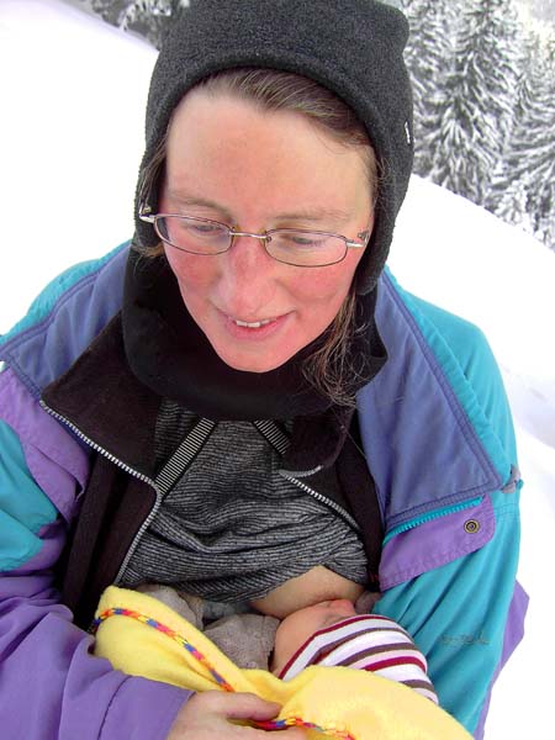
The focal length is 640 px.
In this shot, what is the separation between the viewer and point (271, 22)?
1145 mm

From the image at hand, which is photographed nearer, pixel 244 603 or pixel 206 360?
pixel 206 360

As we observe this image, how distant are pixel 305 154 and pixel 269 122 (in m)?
0.08

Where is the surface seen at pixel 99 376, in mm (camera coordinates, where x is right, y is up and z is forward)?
(-428, -16, 1538)

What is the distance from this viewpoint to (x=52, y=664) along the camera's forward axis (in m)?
1.33

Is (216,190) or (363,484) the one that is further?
(363,484)

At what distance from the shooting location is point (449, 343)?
177 cm

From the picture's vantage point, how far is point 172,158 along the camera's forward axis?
1.21 meters

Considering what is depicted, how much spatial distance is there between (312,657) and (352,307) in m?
0.83

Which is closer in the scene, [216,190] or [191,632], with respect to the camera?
[216,190]

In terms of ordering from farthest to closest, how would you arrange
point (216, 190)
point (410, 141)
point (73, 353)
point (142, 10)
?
point (142, 10)
point (73, 353)
point (410, 141)
point (216, 190)

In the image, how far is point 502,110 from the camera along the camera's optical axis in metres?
23.1

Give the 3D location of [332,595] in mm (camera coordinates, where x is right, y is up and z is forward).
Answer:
(151, -620, 1763)

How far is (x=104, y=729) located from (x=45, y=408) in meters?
0.69

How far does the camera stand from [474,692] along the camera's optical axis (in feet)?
5.29

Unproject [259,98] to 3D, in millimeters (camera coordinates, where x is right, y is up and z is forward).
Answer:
(-31, 465, 1096)

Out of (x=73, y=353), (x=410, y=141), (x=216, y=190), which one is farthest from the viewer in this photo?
(x=73, y=353)

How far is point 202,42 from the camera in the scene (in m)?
1.19

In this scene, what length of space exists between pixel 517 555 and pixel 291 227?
1.05 meters

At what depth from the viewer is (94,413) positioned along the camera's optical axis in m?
1.50

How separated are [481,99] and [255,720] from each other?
24.9 metres

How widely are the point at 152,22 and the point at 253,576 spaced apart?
24216 millimetres

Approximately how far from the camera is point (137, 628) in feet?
4.76
